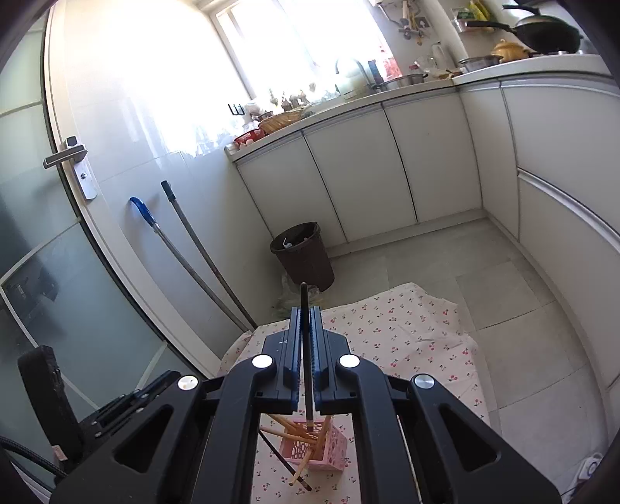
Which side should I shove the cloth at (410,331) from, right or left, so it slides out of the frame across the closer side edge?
left
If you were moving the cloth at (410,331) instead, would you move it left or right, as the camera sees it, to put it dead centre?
left
